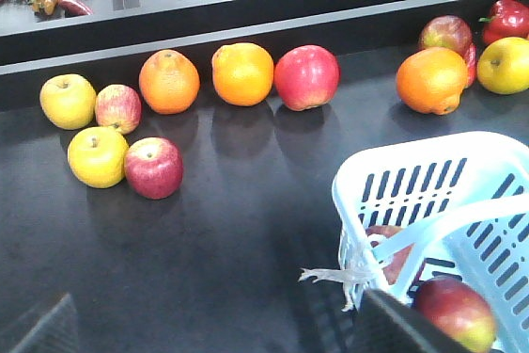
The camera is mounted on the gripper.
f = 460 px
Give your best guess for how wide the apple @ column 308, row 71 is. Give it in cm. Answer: 9.3
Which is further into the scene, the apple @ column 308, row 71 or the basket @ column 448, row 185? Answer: apple
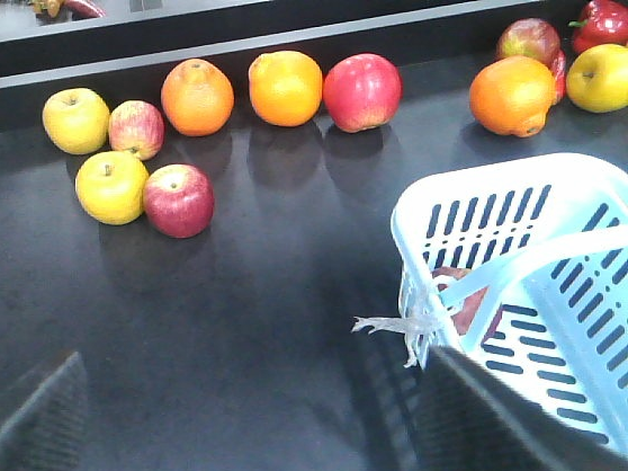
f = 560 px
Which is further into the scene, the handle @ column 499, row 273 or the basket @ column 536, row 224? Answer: basket
